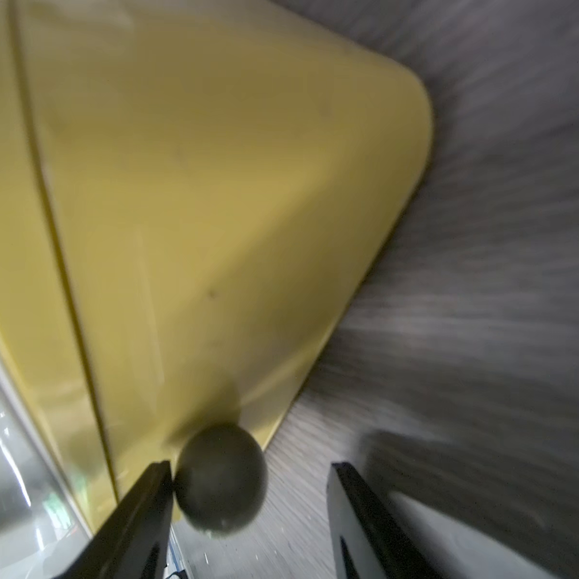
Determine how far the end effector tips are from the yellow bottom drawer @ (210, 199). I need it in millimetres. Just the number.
80
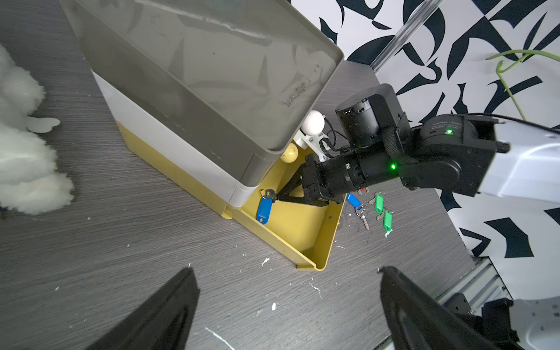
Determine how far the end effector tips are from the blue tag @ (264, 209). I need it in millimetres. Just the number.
257
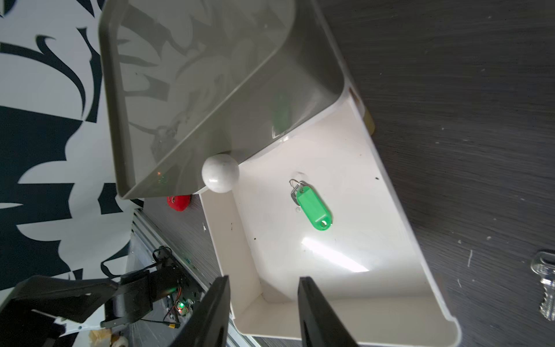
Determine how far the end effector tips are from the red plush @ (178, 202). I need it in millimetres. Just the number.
418
